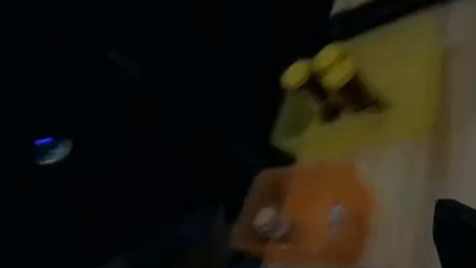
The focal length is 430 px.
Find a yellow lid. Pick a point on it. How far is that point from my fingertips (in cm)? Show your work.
Where the fingertips would meet: pixel (332, 223), depth ≈ 11.0 cm
Yellow lid: pixel (294, 78), depth ≈ 69.6 cm
Ahead = object depth - fingertip depth = 69.6 - 11.0 = 58.6 cm
Right of the fingertips ≈ -0.8 cm
Down from the fingertips ≈ -13.2 cm
Straight-line distance = √(ahead² + right² + down²) = √(58.6² + (-0.8)² + (-13.2)²) = 60.1 cm
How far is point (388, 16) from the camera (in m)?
0.81
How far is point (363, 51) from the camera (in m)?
0.81
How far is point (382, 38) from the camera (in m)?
0.80
